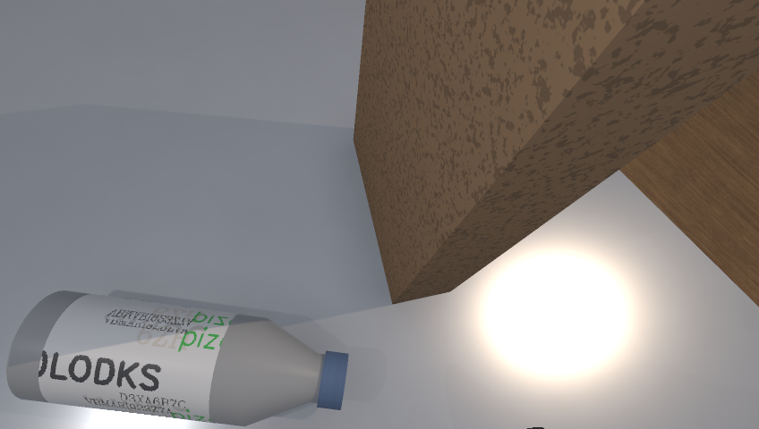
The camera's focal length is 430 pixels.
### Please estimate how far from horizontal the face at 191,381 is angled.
18°.

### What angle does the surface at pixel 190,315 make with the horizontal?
53°.

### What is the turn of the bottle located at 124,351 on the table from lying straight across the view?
7°.

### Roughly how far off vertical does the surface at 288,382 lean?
61°.

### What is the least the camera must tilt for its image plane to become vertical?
68°.

